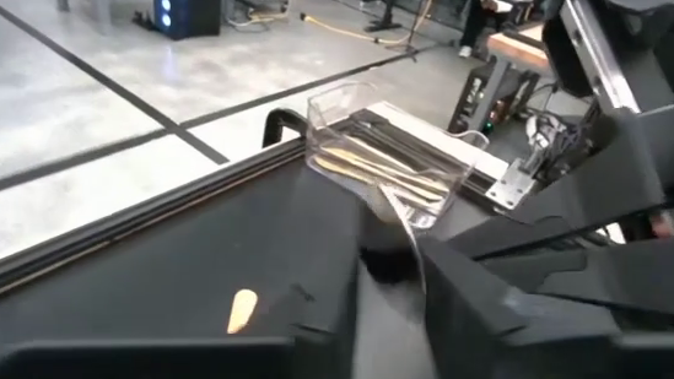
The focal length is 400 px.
Question: Okay, how far behind the spot at pixel <469, 254> does the spot at pixel <6, 144> sit? No need to be exact. Say it as you would aloud.
Answer: six feet

Question: Distance of the spot at pixel <357, 79> from the lens? No need to be exact. Say it as you would aloud.
Answer: eleven feet

Question: The spot at pixel <242, 3> from the spot at pixel <510, 81>, distance? No need to be exact. Say it as you would aloud.
Answer: ten feet

Question: The spot at pixel <510, 81> — depth? No need to be exact. Say it as you would aloud.
Answer: seven feet

Question: Depth to the spot at pixel <242, 3>, please. No need to be exact. Say it as you would aloud.
Answer: fourteen feet

Question: How far are the spot at pixel <469, 254> and the spot at pixel <357, 79> from each other? No need to be exact. Say it as you would aloud.
Answer: eleven feet

Question: Which is nearer to the camera, would you say: the spot at pixel <663, 119> or the spot at pixel <502, 301>?
Answer: the spot at pixel <502, 301>

